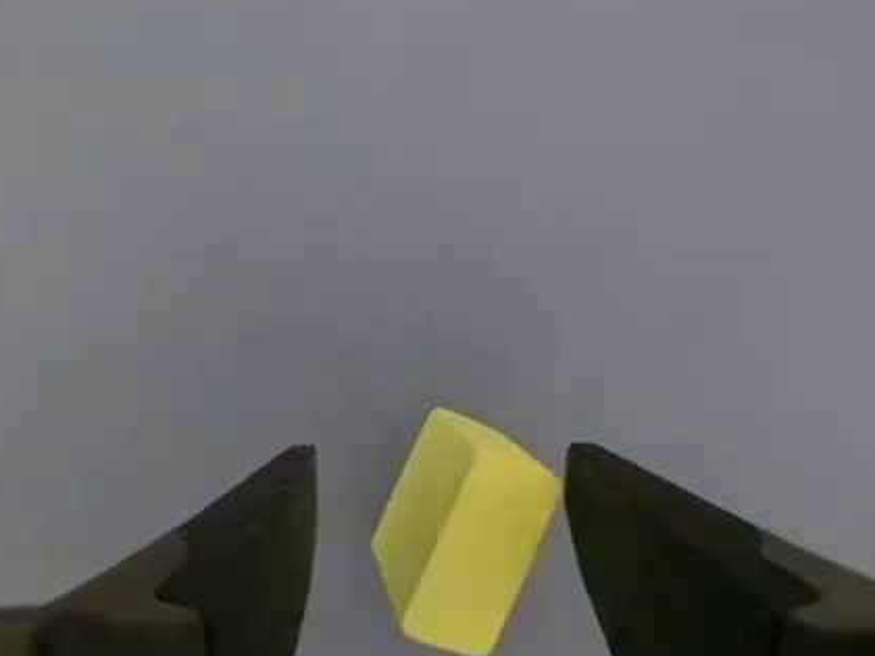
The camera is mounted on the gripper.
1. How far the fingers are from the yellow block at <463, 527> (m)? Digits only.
0.016
